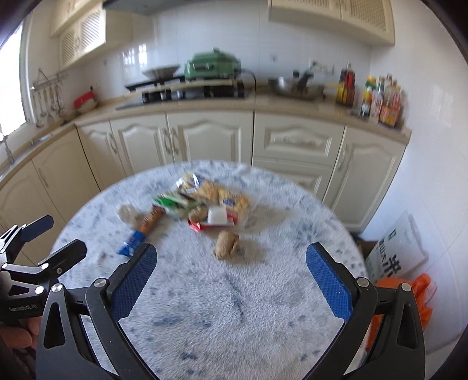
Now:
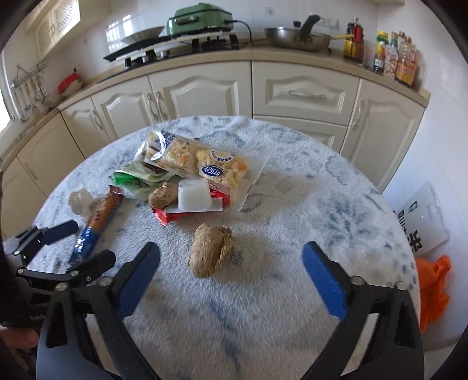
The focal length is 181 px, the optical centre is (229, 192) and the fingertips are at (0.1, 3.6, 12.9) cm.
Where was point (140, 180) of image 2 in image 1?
[178, 203]
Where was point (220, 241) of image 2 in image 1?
[233, 240]
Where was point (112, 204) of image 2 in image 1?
[157, 217]
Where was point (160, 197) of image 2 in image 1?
[197, 215]
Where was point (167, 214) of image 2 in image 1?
[200, 226]
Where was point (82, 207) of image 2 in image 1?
[129, 217]
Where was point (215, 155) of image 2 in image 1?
[230, 192]
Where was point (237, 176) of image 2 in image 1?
[243, 206]
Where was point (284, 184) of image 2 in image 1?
[270, 213]
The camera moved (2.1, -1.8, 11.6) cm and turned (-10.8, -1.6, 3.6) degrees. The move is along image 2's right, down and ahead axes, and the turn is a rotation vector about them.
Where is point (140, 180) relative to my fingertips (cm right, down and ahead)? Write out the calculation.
Match in image 1: (178, 203)
Lens distortion: too large to triangulate
Depth ~ 18.2 cm
Right of the camera ~ -9.8 cm
Down from the camera ~ -1.3 cm
Offset = (right, down, depth) - fingertips = (-9.8, -1.3, 18.2) - (0.1, 3.6, 12.9) = (-9.9, -4.9, 5.3) cm
Between the fingers? no
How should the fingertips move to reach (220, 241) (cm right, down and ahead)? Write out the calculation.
Match in image 1: (233, 240)
Lens distortion: small
Corrected for the turn = (233, 240) rotated by (10.8, 1.6, -3.6) degrees = (240, 204)
Disparity in y = 204 - 241 = -37 px
Pixels from centre = 204 - 192 = 12 px
Depth = (focal length * move down - pixels from centre * move ahead) / disparity = (181 * (-1.8) - 12 * 11.6) / (-37) = (-325.8 - 139.2) / (-37) = -465 / (-37) = 12.6 cm
Right of the camera ~ -0.6 cm
Down from the camera ~ 3.6 cm
Offset = (right, down, depth) - fingertips = (-0.6, 3.6, 12.6) - (0.1, 3.6, 12.9) = (-0.7, 0.0, -0.3) cm
Between the fingers? yes
